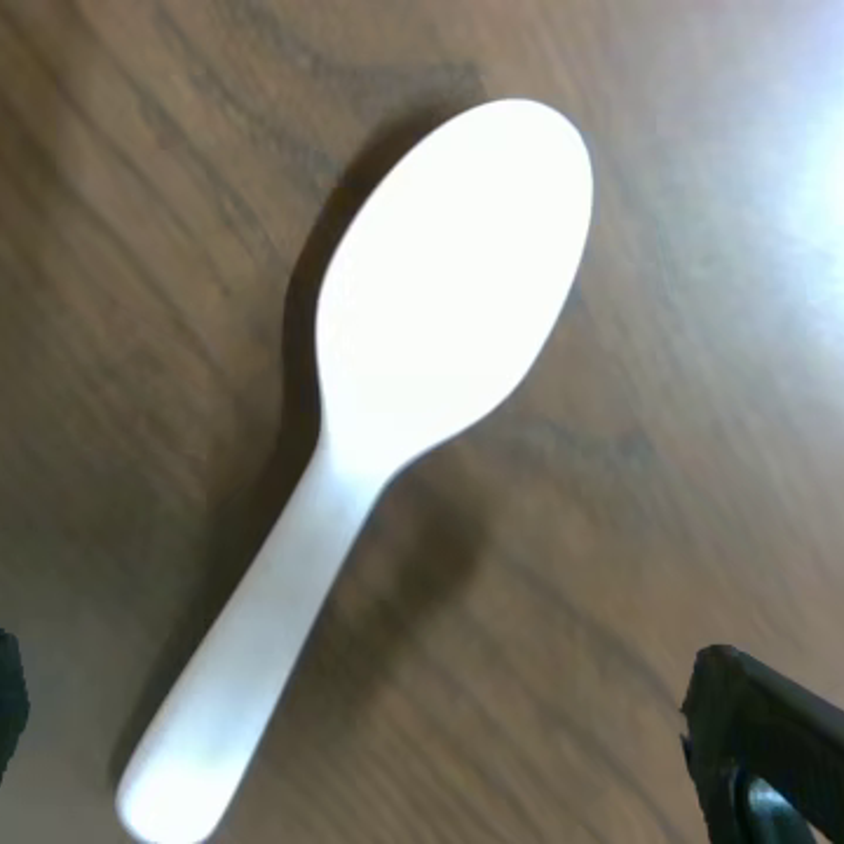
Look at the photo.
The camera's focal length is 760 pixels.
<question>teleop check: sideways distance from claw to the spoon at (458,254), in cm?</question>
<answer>right 1.6 cm</answer>
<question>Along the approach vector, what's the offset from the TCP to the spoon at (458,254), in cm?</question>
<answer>about 4.1 cm</answer>
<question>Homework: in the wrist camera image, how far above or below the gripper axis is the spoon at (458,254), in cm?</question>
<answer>up 4.6 cm</answer>
